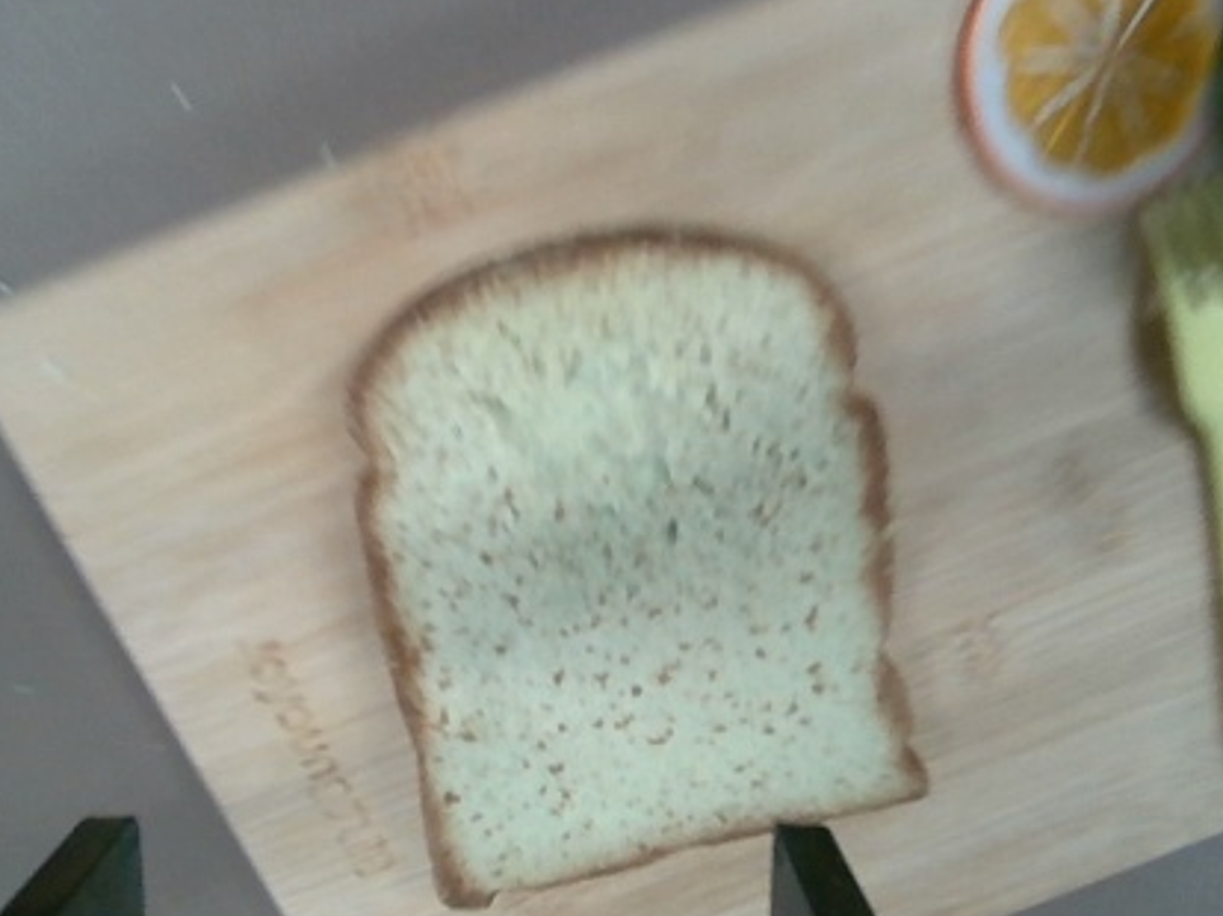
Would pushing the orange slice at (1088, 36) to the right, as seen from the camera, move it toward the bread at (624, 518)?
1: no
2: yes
1
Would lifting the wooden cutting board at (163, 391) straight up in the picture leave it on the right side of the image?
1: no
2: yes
1
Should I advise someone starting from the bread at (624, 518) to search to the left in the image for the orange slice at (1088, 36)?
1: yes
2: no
2
